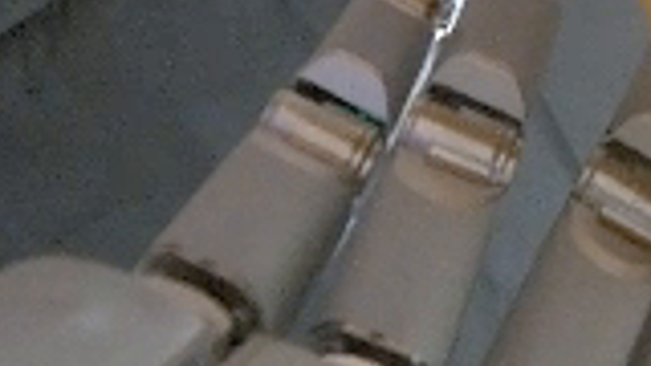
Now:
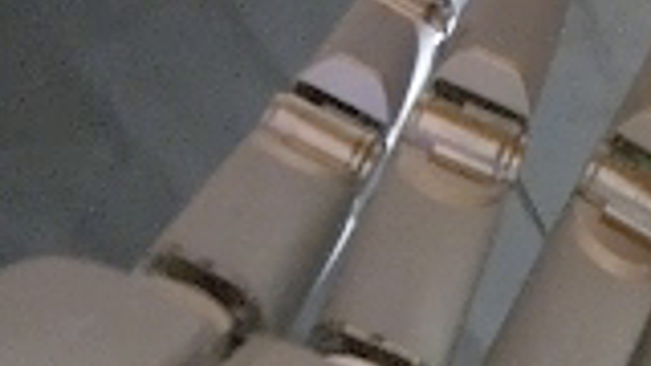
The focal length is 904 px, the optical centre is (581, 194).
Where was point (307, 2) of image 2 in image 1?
hidden
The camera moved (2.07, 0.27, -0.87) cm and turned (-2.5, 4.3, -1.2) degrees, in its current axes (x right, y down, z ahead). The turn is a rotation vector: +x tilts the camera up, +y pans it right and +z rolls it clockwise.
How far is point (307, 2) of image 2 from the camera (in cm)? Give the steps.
In image 1: hidden, so can't triangulate
Depth ≈ 53.7 cm
